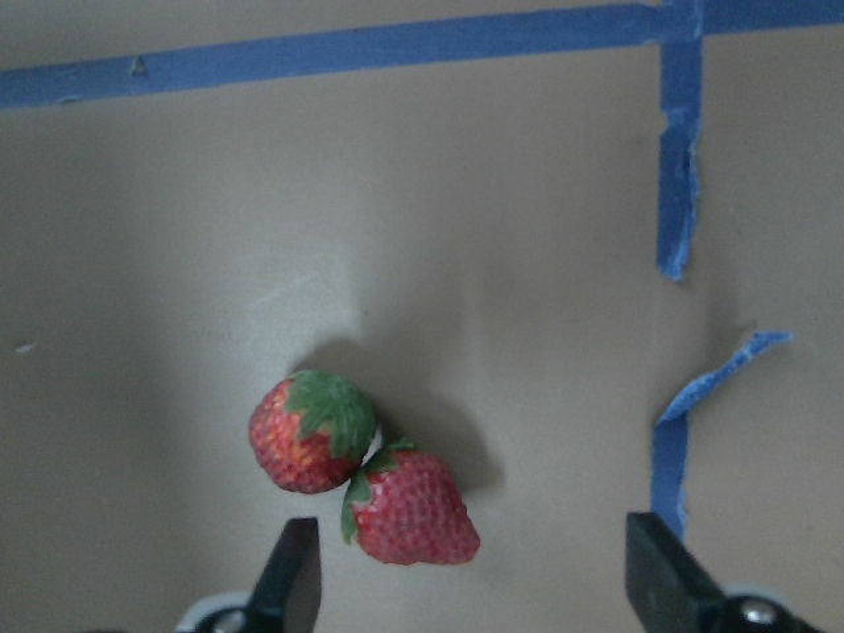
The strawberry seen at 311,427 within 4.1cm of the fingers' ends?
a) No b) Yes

a)

